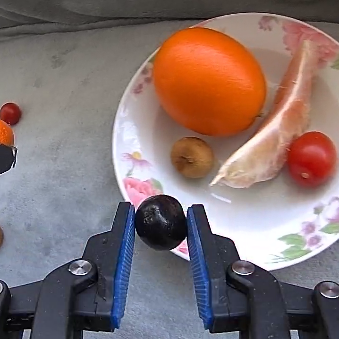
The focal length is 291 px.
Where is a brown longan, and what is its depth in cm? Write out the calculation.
Location: (192, 157)
Endpoints: (176, 141), (208, 174)
Size in the image = sqrt((208 - 176)^2 + (174 - 141)^2) = 46 px
Physical size ≈ 2.9 cm
Distance = focal length * physical size / size in the image = 291 * 2.9 / 46 = 18.3 cm
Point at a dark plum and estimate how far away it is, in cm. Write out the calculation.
Location: (160, 222)
Endpoints: (161, 194), (161, 250)
Size in the image = 250 - 194 = 56 px
Physical size ≈ 2.4 cm
Distance = focal length * physical size / size in the image = 291 * 2.4 / 56 = 12.5 cm
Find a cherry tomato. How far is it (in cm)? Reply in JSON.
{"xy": [311, 158], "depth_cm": 14.7}
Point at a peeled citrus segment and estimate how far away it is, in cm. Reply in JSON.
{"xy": [274, 143], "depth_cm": 15.4}
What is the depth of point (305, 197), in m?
0.158
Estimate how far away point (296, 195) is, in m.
0.163
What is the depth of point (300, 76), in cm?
15.9
